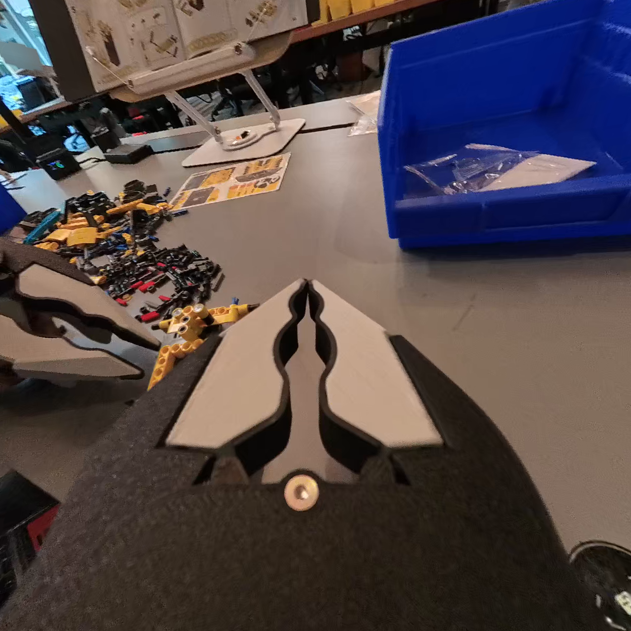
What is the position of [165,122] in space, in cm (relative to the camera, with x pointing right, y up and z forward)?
(-128.3, 164.7, 240.7)

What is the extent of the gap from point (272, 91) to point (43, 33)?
5.970 feet

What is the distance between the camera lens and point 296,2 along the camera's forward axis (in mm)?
346

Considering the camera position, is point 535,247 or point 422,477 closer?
point 422,477

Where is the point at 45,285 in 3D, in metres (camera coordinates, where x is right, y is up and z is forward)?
(-0.184, 0.021, 0.192)

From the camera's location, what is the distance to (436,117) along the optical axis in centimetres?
39.2

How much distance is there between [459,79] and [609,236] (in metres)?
0.279

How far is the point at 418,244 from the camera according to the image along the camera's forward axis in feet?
0.806

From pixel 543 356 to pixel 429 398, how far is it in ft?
0.455

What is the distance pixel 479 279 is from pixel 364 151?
0.949ft

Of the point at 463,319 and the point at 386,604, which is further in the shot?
the point at 463,319

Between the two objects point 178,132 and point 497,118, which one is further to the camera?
point 178,132

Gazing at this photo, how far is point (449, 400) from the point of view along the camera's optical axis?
2.99 inches

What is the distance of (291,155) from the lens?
46.3 centimetres

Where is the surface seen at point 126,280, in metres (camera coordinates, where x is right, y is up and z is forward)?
(-0.214, 0.040, 0.320)

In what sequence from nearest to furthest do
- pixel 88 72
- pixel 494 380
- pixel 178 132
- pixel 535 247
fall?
1. pixel 494 380
2. pixel 535 247
3. pixel 88 72
4. pixel 178 132

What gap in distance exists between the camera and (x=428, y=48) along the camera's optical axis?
0.343 m

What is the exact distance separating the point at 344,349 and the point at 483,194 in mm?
175

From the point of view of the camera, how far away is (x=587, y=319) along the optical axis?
0.179 m

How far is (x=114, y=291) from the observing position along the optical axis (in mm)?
316

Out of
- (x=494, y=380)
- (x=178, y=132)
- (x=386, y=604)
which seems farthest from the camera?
(x=178, y=132)

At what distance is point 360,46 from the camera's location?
4.634ft

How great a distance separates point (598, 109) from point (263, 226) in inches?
14.24
